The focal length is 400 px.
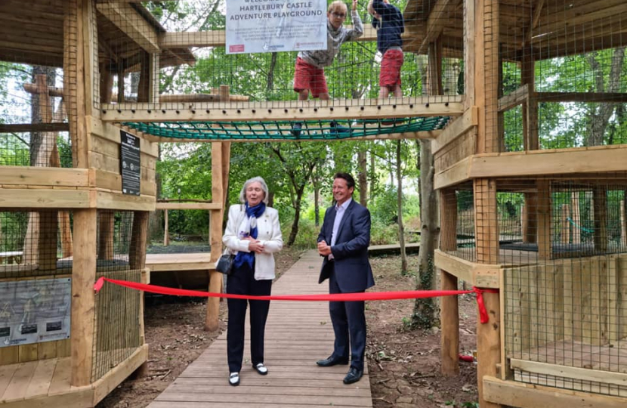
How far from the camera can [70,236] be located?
754 centimetres

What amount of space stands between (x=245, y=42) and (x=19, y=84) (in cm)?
545

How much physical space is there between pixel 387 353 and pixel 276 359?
1.74 metres

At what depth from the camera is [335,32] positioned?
406 cm

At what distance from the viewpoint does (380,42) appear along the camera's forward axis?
4191 millimetres

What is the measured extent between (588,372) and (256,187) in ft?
9.89

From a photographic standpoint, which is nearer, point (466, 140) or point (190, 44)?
point (466, 140)

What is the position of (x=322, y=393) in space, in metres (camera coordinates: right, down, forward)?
(0.08, 1.63, 3.50)

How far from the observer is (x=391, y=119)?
13.3 feet

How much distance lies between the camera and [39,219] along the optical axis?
4602mm

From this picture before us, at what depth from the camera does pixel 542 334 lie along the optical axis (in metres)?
3.55

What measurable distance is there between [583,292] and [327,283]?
5534 mm

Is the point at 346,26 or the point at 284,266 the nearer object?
the point at 346,26

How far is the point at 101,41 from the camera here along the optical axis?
14.8ft

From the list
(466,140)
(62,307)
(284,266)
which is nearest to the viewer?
(466,140)

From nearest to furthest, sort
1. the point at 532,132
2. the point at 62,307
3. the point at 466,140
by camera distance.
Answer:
the point at 466,140, the point at 62,307, the point at 532,132

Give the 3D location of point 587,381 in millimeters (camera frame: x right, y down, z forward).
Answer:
(2044, 1322, 3021)

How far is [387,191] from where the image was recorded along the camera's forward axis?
2150 cm

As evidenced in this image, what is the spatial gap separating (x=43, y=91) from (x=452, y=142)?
589 cm

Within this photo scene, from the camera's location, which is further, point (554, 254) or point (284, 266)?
point (284, 266)

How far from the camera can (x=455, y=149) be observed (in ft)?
12.8

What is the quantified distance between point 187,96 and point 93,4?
5.47 ft

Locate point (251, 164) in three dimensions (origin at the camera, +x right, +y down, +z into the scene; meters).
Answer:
(-1.87, -1.20, 12.29)
